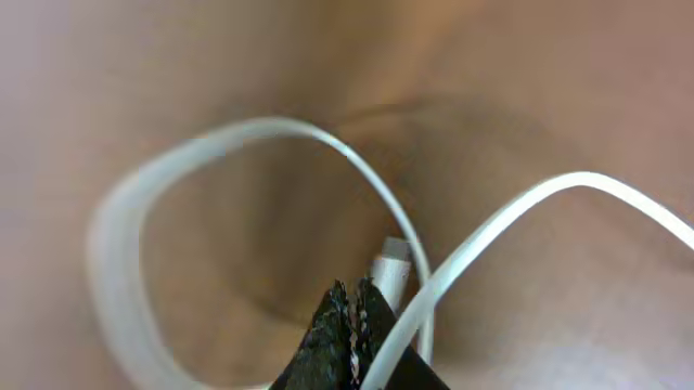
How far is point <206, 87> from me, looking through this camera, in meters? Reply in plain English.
Estimated at 0.148 metres.
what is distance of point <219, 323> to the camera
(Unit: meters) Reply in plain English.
The depth is 0.134 metres.
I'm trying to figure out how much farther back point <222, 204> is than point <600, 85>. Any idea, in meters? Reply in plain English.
Close to 0.031 metres.
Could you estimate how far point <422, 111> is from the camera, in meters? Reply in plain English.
0.123 metres.
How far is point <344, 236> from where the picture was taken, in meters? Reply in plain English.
Roughly 0.125 metres from the viewpoint.
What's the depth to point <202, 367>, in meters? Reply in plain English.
Depth: 0.134 metres.
